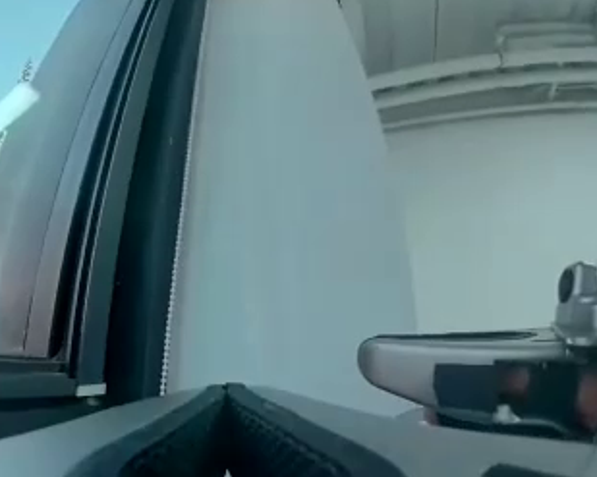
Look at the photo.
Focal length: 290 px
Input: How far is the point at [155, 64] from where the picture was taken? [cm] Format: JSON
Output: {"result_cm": 34.2}
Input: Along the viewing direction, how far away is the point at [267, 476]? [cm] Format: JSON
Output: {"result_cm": 8.0}
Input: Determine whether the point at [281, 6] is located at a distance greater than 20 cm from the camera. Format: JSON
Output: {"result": true}
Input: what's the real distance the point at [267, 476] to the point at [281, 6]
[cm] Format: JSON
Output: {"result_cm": 53.4}
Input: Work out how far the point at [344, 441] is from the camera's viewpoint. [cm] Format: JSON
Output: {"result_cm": 6.8}
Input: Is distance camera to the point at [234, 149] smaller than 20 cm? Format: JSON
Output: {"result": false}
